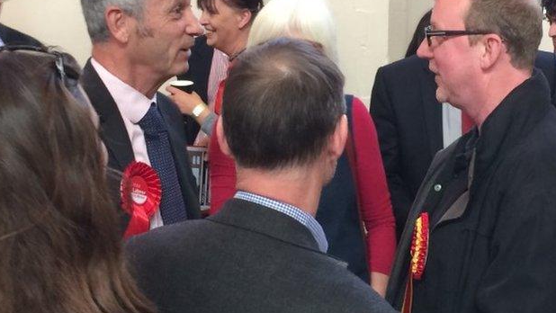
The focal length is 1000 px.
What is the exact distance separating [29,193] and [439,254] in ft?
3.40

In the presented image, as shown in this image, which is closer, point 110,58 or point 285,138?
point 285,138

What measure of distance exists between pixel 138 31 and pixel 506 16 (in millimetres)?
806

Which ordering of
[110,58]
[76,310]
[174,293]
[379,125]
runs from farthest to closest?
[379,125], [110,58], [174,293], [76,310]

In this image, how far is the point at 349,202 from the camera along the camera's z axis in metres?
2.69

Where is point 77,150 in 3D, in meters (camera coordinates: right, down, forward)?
(-0.25, -0.01, 1.23)

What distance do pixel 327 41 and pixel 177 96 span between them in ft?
2.93

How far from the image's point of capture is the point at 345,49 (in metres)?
5.06

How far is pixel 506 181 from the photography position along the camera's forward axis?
1.90m

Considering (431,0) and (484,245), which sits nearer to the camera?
(484,245)

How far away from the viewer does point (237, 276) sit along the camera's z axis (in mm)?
1413

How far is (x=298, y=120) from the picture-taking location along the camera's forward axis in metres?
1.49

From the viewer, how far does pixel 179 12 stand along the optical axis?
7.53ft

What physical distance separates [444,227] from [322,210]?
0.67m

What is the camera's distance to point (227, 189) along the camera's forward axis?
2623 mm

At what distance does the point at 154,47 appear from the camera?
2261mm

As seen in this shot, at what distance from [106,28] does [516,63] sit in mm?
903

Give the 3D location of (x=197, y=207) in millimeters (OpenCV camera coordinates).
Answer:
(-191, 121, 2362)

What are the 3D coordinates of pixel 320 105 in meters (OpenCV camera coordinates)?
(0.06, -0.08, 1.51)

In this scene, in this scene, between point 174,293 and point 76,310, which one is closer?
point 76,310

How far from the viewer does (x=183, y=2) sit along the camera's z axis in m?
2.31

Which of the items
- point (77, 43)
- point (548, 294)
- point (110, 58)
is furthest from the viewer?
point (77, 43)

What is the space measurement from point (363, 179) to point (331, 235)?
0.66 ft
